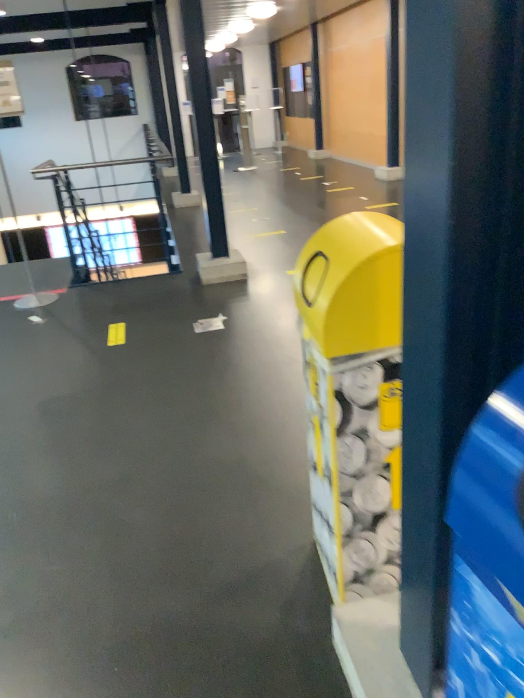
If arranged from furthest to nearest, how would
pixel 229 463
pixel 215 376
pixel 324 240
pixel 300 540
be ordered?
1. pixel 215 376
2. pixel 229 463
3. pixel 300 540
4. pixel 324 240

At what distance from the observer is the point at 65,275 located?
16.0ft

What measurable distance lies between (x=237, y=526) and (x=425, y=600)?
95 cm

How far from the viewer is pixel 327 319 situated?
1411 millimetres

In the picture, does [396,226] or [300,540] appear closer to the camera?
[396,226]

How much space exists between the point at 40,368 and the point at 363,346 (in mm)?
2678

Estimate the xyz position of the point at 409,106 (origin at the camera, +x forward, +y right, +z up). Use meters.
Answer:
(0.86, 0.22, 0.35)

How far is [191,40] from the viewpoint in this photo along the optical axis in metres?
4.42

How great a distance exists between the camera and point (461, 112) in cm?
86

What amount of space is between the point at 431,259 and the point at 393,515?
2.14ft

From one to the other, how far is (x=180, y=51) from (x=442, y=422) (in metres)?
4.24

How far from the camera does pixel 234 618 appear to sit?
1.67 m

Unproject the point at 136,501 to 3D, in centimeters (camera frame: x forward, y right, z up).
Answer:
(222, -47, -61)

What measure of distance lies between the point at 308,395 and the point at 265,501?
0.70m

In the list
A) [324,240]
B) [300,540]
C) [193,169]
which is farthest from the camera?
[193,169]

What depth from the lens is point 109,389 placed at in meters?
3.14

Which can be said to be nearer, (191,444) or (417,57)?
(417,57)

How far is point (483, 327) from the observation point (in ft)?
2.95

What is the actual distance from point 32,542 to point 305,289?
1.38 metres

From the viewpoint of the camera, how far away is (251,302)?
4246 millimetres

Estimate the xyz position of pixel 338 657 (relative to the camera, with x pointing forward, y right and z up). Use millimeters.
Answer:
(1473, 196, -799)

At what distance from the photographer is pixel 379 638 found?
1403 mm

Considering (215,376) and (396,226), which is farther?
(215,376)
